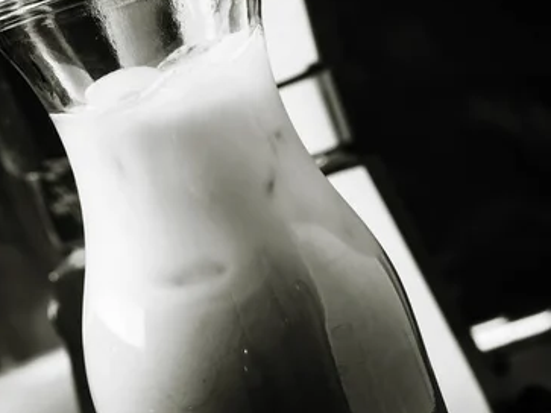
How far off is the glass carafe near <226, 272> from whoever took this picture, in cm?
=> 45.3 centimeters.
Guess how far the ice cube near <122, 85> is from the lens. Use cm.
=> Approximately 45.7 centimeters.
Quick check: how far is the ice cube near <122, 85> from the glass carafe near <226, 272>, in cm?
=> Close to 4.4 centimeters.
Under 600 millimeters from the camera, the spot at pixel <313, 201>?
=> Yes
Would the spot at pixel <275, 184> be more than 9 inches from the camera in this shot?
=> Yes
